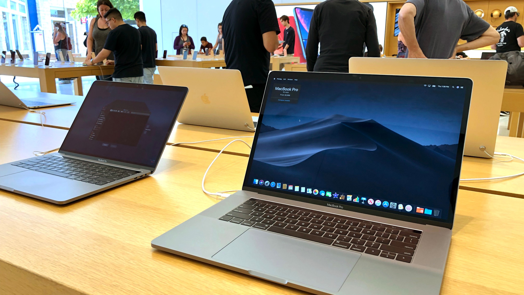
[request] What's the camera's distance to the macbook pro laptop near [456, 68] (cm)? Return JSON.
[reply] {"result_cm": 100.1}
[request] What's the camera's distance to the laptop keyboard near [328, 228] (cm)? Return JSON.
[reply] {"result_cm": 70.6}
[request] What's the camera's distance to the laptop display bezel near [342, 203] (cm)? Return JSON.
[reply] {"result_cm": 75.9}
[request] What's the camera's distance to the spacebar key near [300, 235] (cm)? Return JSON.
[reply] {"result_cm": 69.2}
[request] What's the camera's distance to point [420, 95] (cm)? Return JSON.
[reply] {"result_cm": 76.8}
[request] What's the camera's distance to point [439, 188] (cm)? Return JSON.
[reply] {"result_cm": 71.8}
